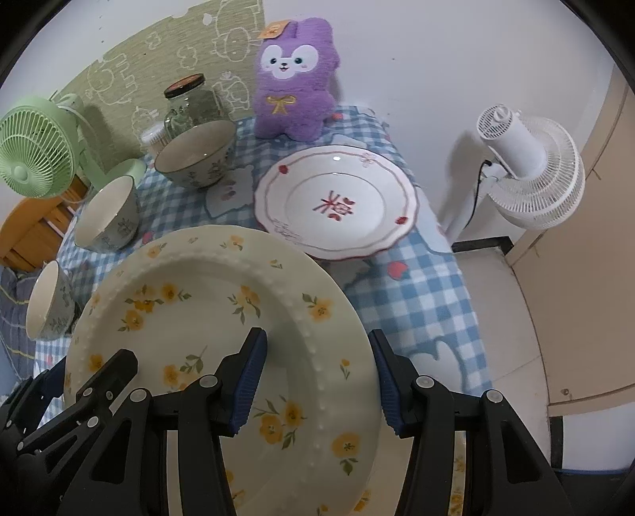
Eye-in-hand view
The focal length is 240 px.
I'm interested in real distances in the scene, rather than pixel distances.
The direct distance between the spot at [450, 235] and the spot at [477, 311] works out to fifty-five centimetres.
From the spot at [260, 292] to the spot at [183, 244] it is six centimetres.
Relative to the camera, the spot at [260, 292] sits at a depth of thirteen centimetres.
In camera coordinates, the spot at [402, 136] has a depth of forty-nine centimetres.
